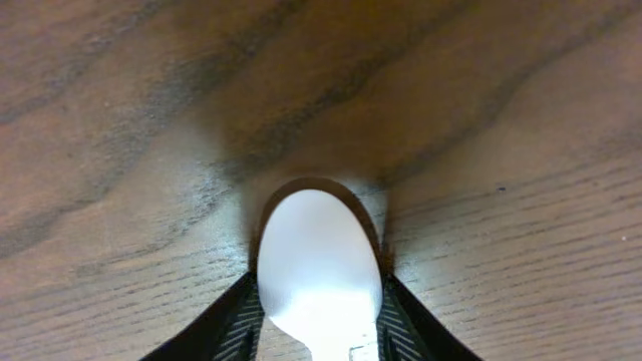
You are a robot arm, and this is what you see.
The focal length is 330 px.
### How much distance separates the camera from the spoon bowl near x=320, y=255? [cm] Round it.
About 8 cm from the camera.

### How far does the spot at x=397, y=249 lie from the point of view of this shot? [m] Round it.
0.09 m from the camera.

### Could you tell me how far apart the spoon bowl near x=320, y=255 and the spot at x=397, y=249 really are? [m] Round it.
approx 0.02 m

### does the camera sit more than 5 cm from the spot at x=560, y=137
Yes.

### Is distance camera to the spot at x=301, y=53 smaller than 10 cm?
Yes.

